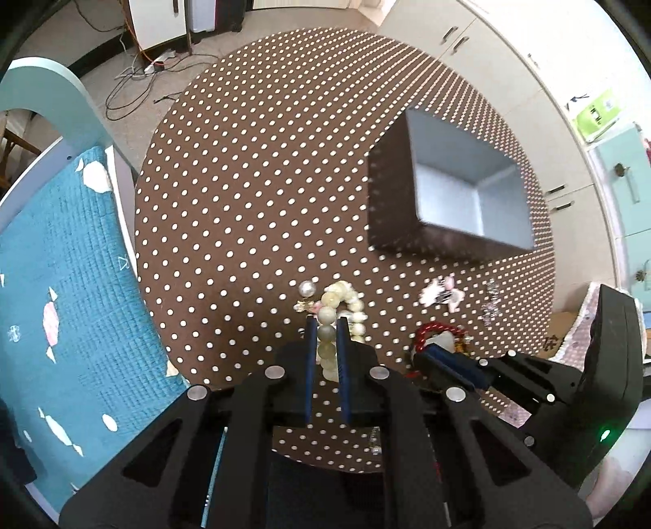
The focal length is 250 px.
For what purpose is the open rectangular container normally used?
Holding or storing items
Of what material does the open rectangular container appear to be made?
Metal
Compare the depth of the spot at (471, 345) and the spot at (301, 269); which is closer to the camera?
the spot at (301, 269)
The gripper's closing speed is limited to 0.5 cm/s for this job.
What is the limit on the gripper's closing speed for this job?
0.5 cm/s
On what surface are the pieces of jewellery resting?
A round table with a brown, white-dotted covering
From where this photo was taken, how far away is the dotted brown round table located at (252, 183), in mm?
179 millimetres
